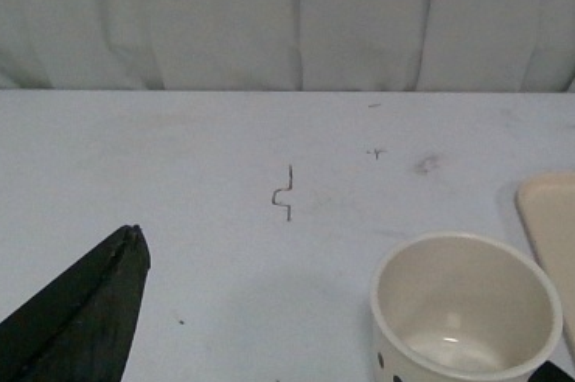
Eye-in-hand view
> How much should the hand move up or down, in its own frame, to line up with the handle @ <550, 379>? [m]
Move 0.187 metres down.
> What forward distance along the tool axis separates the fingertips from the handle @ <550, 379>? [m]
About 0.106 metres, forward only.
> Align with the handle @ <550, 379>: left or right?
From what I can see, right.
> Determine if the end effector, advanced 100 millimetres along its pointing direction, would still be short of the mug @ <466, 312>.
yes
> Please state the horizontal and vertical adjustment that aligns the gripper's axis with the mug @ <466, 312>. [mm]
Move the gripper 75 millimetres right and 232 millimetres down.
